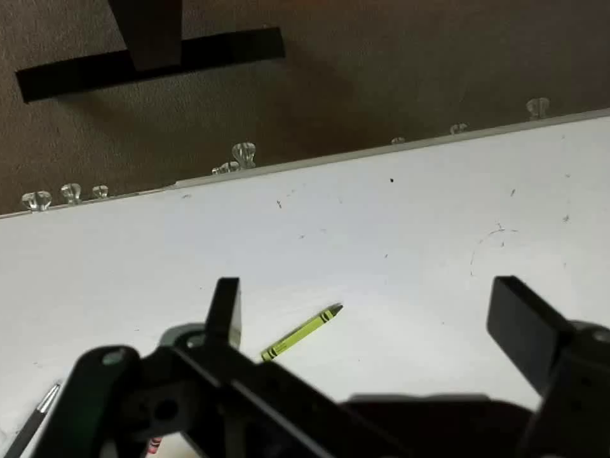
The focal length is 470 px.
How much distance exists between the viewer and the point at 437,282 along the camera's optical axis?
0.47 meters

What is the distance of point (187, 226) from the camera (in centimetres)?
40.7

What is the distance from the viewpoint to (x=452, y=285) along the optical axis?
0.48 meters

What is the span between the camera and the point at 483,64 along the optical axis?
4.192 ft

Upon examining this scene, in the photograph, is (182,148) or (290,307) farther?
(182,148)

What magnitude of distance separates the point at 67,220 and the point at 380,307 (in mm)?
297

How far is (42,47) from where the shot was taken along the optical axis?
3.534 ft

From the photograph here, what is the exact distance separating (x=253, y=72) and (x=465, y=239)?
32.95 inches

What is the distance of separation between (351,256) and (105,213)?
225 millimetres

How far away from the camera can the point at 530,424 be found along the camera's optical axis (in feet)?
0.28

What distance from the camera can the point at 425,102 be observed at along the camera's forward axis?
4.145 ft

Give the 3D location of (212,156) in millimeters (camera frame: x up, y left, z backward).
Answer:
(189, 241, -1201)

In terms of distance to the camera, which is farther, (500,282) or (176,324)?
(176,324)

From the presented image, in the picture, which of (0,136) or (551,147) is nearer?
(551,147)

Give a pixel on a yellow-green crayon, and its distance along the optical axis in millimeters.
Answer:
(302, 333), 442 millimeters

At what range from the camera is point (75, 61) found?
3.440 ft

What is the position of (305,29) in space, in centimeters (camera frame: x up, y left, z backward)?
(49.0, 0.0, -115.3)

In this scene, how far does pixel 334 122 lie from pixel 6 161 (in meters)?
0.82
